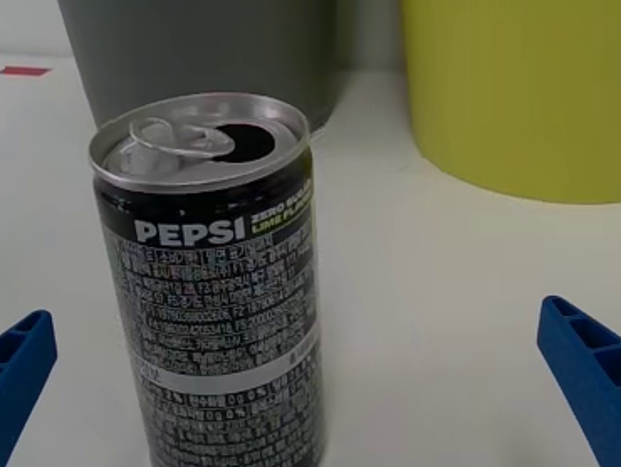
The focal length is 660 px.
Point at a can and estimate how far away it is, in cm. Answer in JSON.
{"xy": [208, 234], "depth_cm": 13.8}
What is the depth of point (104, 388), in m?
0.223
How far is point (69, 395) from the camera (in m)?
0.221
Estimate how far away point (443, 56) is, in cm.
32.2
